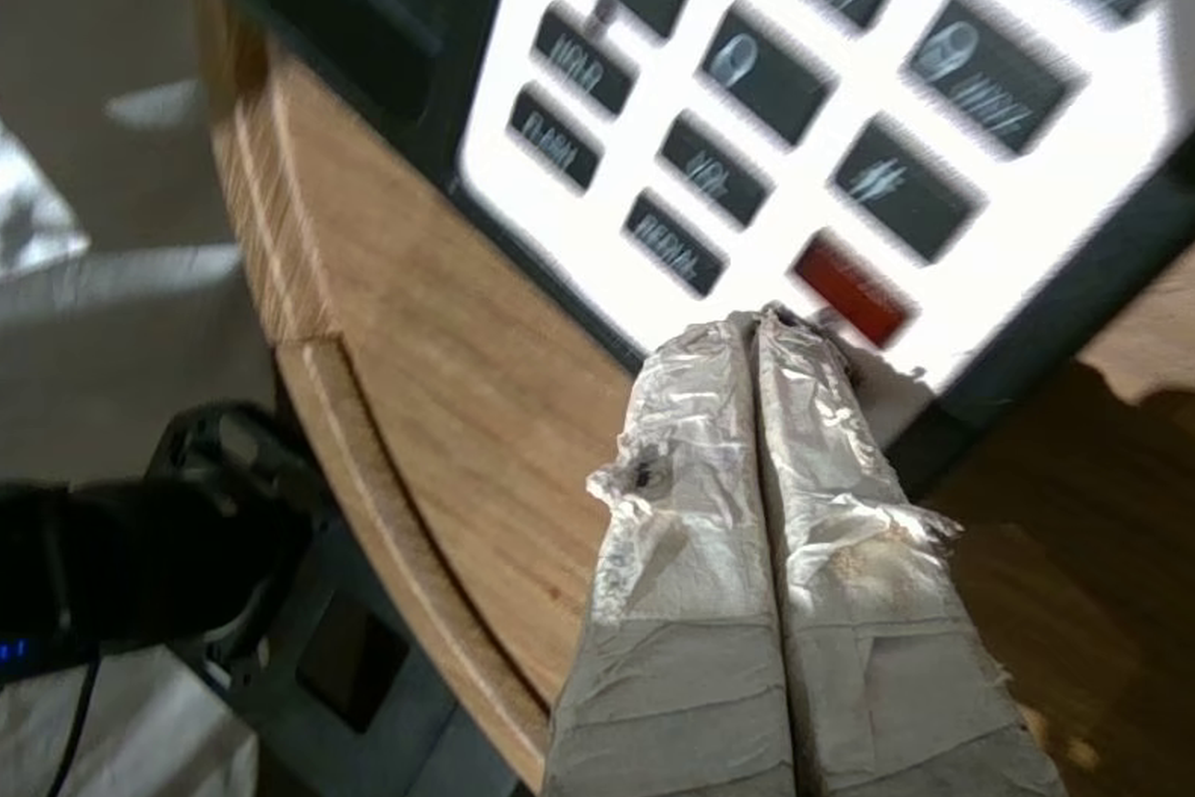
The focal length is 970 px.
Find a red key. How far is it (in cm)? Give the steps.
Location: (853, 288)
Opposite edges: (805, 253), (896, 332)
Apparent span = sqrt((896 - 805)^2 + (332 - 253)^2) = 121 px
Real span: about 1.4 cm
Distance = focal length * real span / apparent span = 970 * 1.4 / 121 = 11.2 cm
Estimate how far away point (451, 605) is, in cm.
22.1
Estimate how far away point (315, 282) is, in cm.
20.8
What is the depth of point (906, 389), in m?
0.114
